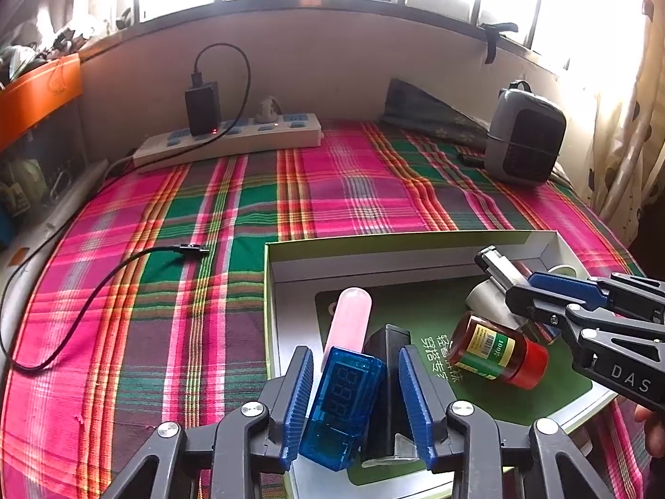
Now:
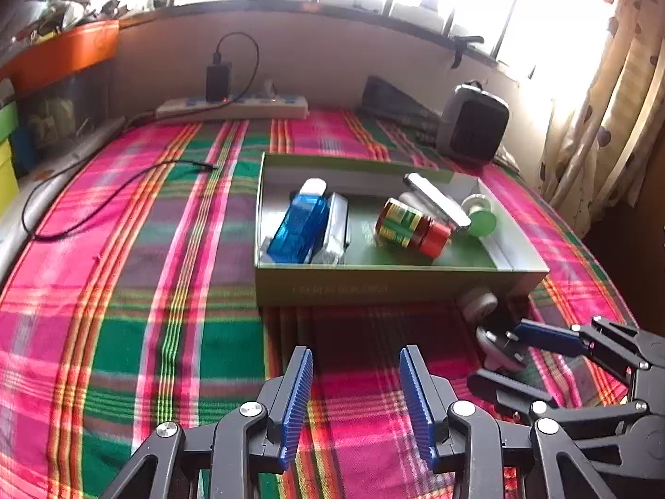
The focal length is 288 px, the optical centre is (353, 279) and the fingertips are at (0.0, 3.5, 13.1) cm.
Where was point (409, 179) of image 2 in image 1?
[483, 260]
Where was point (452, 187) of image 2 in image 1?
[527, 247]
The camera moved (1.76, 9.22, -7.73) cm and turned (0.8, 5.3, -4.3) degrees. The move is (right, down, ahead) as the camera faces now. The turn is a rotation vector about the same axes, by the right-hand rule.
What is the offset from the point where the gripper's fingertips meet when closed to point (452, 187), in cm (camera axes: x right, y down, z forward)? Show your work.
Same point in image 1: (527, 247)
Lens distortion: too large to triangulate
Depth ≈ 30.6 cm
Right of the camera ≈ 11.4 cm
Down from the camera ≈ -10.7 cm
Offset = (right, down, depth) − fingertips = (11.4, -10.7, 30.6) − (0.0, 3.5, 13.1) = (11.4, -14.2, 17.5) cm
Between the fingers? no
